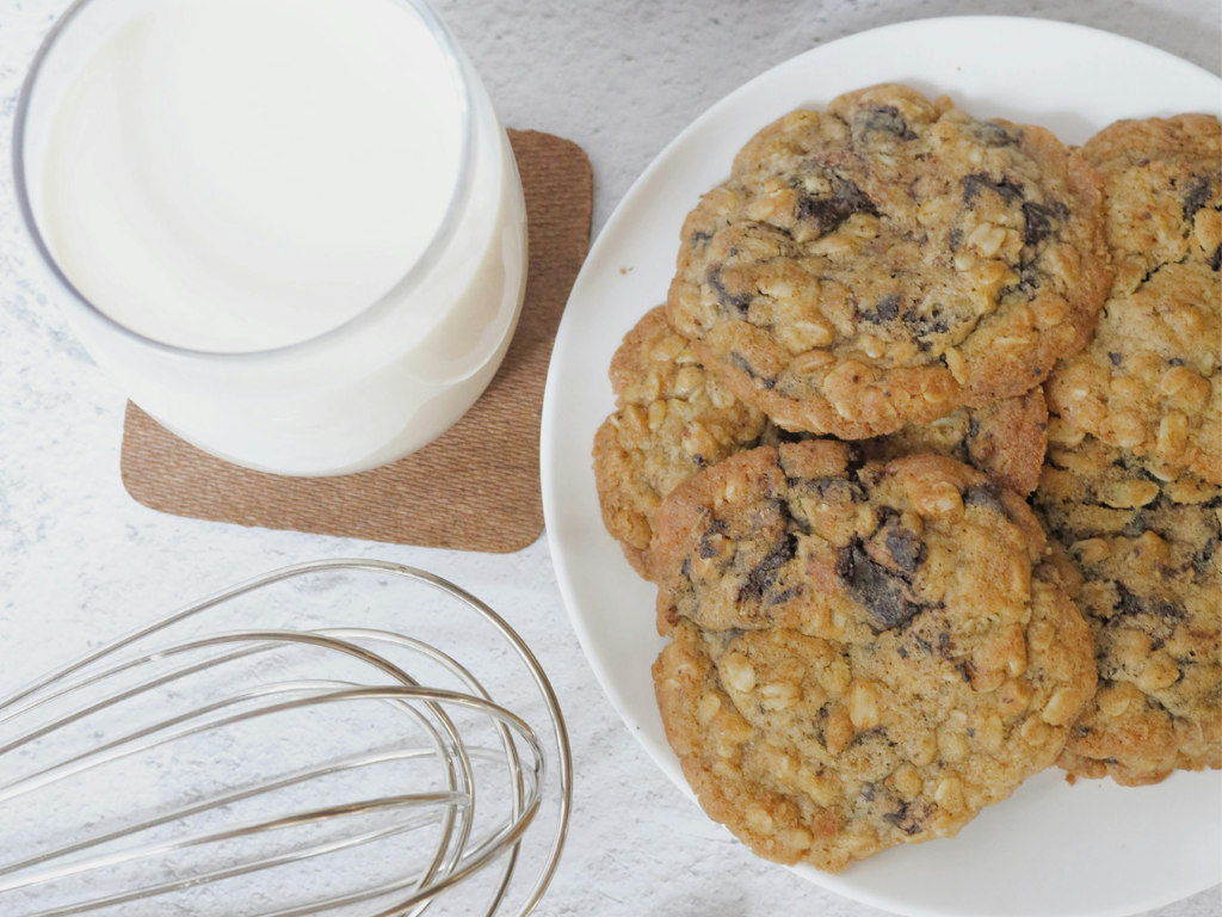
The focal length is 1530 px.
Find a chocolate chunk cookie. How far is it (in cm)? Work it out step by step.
Location: (726, 425)
Opposite edges: (598, 434), (1045, 437)
Apparent size = √((1045 − 598)² + (437 − 434)²) = 447 px
True size ≈ 8.5 cm
Distance from the camera = focal length × true size ÷ apparent size = 1530 × 8.5 ÷ 447 = 29.1 cm
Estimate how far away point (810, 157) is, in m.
0.284
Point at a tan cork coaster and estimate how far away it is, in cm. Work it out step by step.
Location: (448, 468)
Opposite edges: (213, 519), (587, 245)
Apparent size = √((587 − 213)² + (519 − 245)²) = 464 px
True size ≈ 9.8 cm
Distance from the camera = focal length × true size ÷ apparent size = 1530 × 9.8 ÷ 464 = 32.3 cm
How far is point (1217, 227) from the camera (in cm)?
27.4
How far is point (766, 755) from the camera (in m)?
0.279
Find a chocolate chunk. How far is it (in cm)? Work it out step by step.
Location: (834, 205)
Opposite edges: (798, 215), (868, 197)
Apparent size = √((868 − 798)² + (215 − 197)²) = 72 px
True size ≈ 1.3 cm
Distance from the camera = focal length × true size ÷ apparent size = 1530 × 1.3 ÷ 72 = 27.6 cm
